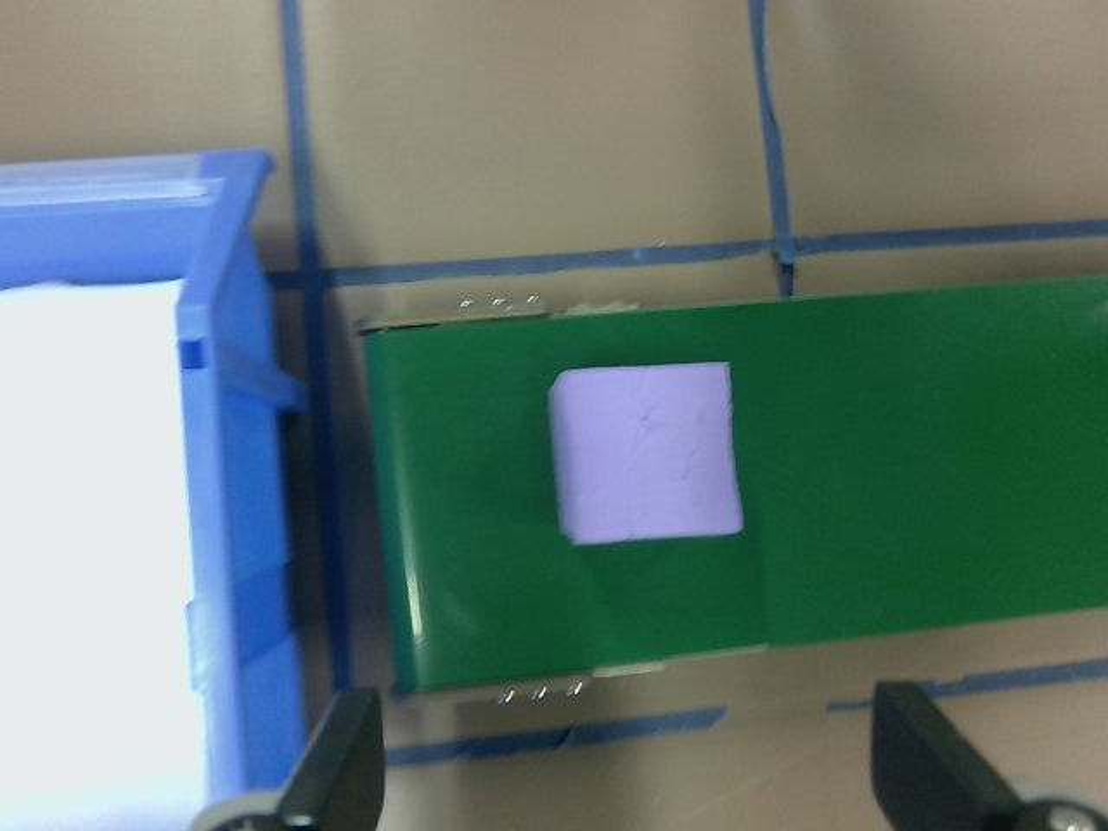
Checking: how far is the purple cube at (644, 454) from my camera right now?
Somewhere near 12.6 inches.
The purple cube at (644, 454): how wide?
About 2.8 inches, judging by the image.
